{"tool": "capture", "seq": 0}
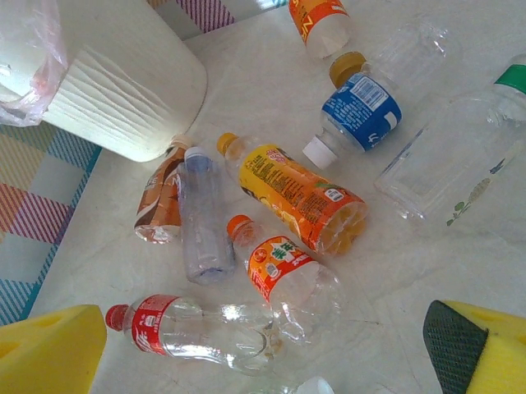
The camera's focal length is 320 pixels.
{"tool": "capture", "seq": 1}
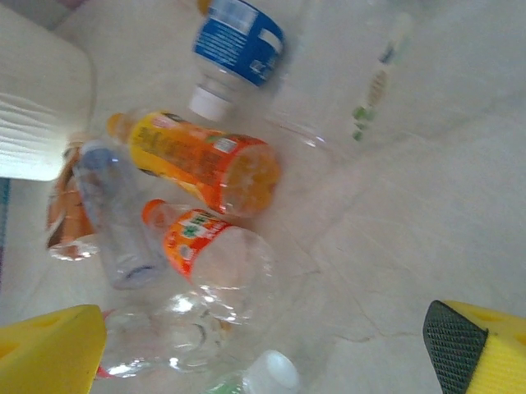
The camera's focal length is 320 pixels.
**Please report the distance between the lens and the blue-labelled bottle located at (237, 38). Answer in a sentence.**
From where the picture was taken, the blue-labelled bottle located at (237, 38) is about 23.5 centimetres away.

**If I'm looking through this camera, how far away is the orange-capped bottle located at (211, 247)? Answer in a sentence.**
In this image, the depth of the orange-capped bottle located at (211, 247) is roughly 23.2 centimetres.

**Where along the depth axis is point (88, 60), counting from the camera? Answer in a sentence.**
The distance from the camera to point (88, 60) is 47.5 centimetres.

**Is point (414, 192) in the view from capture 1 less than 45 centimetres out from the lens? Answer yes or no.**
yes

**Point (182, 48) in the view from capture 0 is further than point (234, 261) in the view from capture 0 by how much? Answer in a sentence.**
The depth of point (182, 48) in the view from capture 0 minus the depth of point (234, 261) in the view from capture 0 comes out to 14.7 centimetres.

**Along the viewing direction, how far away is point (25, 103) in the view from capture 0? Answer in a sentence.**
In camera coordinates, point (25, 103) in the view from capture 0 has a depth of 38.6 centimetres.

